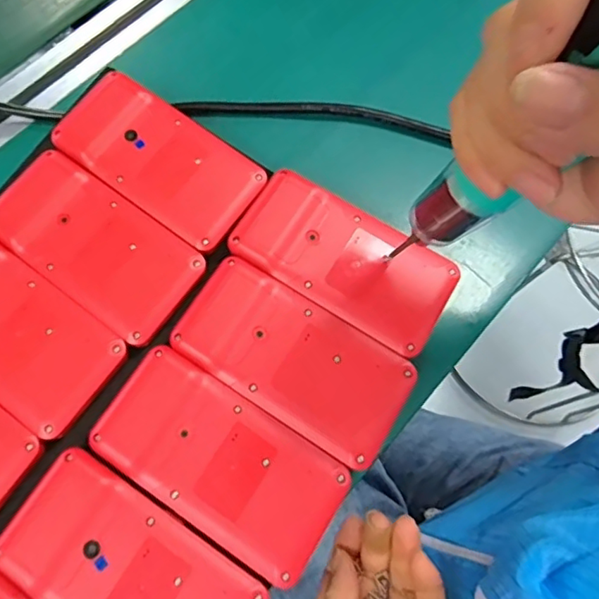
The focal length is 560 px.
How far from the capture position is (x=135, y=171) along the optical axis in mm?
314

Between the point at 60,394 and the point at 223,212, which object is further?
the point at 223,212

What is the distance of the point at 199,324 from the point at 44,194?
119 mm

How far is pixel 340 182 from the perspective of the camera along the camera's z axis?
0.380 meters

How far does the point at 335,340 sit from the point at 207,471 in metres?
0.092

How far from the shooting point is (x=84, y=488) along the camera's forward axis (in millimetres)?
269

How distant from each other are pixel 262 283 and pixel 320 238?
4.2 cm

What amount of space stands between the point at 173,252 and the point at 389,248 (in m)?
0.120

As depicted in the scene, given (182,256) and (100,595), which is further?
(182,256)

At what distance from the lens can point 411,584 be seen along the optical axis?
1.027 feet

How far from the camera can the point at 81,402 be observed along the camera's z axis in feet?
0.927

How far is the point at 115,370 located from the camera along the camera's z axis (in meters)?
0.290

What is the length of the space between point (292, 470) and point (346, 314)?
8.4cm

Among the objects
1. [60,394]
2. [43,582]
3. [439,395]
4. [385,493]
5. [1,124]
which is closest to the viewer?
[43,582]

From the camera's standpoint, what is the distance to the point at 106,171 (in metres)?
0.312

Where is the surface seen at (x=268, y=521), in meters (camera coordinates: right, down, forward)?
(-0.015, 0.104, 0.271)

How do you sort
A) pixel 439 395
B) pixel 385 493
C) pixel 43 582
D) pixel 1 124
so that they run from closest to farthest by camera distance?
pixel 43 582 → pixel 1 124 → pixel 385 493 → pixel 439 395

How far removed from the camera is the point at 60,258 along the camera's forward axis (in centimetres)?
29.9

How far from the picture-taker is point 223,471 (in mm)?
275

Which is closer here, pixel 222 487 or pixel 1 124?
pixel 222 487

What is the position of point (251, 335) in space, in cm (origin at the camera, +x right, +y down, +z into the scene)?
(-2.5, 1.8, 29.5)

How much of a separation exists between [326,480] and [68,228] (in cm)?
19.2

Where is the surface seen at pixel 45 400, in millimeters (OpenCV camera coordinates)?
(-130, 51, 280)
